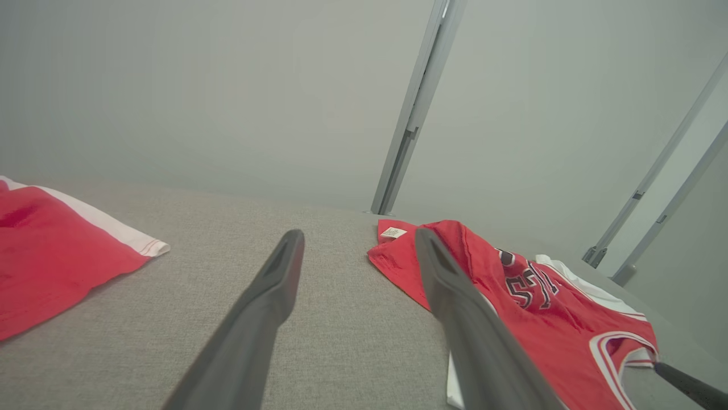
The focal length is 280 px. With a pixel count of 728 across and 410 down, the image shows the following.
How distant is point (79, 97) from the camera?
514 mm

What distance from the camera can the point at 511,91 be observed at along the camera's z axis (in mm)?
746

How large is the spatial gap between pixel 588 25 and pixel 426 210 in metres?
0.652

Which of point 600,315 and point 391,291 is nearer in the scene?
point 391,291

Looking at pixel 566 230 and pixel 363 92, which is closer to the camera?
pixel 363 92

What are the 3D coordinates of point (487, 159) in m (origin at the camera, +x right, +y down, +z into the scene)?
(0.366, -0.172, 0.829)

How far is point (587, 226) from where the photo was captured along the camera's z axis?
3.478 feet

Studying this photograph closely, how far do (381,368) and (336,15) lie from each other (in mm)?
650

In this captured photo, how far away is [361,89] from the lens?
0.655 meters

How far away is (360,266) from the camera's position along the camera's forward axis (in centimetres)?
33.6

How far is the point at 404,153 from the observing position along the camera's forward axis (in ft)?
2.521

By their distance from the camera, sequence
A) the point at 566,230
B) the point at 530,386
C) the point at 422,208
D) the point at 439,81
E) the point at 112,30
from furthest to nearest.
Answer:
1. the point at 566,230
2. the point at 422,208
3. the point at 439,81
4. the point at 112,30
5. the point at 530,386

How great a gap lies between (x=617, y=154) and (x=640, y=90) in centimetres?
20.3

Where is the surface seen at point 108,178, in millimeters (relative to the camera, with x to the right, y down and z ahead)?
(-566, -84, 594)

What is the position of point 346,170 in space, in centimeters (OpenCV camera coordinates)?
(-4.8, -12.3, 74.2)

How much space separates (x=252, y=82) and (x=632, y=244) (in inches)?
55.06

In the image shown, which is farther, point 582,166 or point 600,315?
point 582,166

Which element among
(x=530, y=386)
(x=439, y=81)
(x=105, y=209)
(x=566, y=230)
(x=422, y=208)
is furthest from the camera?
(x=566, y=230)

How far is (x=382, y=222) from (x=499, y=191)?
0.613 meters

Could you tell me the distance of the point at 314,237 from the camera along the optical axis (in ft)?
1.207

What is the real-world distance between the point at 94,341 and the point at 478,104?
842 millimetres

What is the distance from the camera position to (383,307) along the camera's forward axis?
0.284m

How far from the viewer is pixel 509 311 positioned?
305 millimetres
